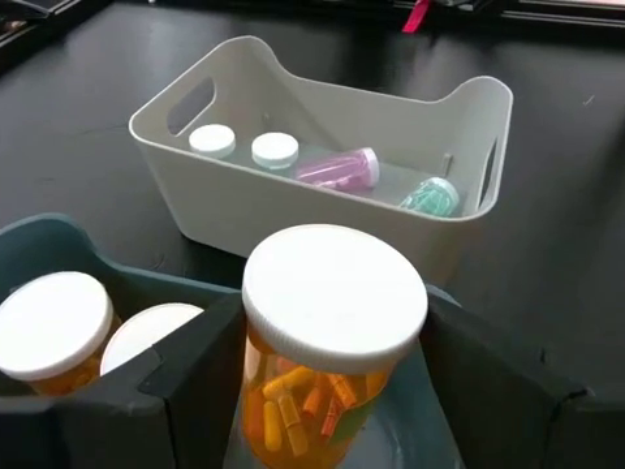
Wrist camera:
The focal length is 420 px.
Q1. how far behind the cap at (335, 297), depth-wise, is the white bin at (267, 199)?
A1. 11.3 centimeters

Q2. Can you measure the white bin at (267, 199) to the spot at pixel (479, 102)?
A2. 15.5 centimeters

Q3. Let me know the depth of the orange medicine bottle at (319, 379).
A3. 9.1 centimeters

